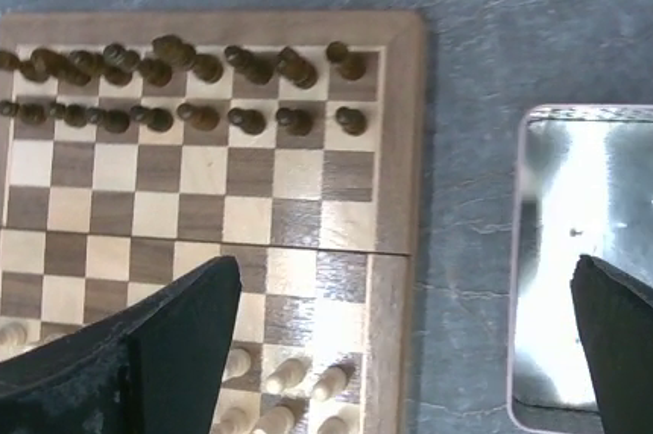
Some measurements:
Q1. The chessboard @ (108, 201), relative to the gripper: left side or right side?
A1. Left.

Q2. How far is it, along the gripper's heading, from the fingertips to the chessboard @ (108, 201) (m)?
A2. 0.16 m.

